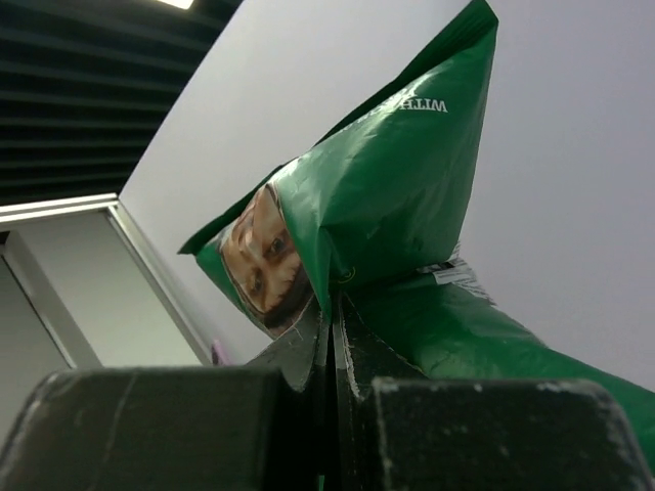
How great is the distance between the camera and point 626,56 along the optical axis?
0.384 meters

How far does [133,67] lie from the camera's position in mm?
1779

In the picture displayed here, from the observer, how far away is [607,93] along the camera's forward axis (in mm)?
398

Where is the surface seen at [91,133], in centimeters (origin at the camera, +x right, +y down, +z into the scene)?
(-115.6, -56.1, 188.5)

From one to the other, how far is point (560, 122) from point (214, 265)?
0.412 m

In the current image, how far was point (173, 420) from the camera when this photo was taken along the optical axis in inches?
1.23

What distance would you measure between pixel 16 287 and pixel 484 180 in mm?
3219

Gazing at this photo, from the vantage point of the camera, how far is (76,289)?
2.747m

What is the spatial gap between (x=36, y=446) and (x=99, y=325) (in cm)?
311.9

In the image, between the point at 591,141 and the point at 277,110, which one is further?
the point at 277,110

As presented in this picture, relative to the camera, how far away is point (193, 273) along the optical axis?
0.808 m

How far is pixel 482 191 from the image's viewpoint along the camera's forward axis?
48.1 centimetres

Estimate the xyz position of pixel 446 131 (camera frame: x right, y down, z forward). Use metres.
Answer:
(0.035, -0.038, 0.127)

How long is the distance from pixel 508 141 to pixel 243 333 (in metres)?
0.567

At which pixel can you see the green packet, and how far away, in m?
[389,194], 0.123 m

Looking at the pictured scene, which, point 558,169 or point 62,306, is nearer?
point 558,169

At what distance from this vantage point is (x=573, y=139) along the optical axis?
1.384 ft
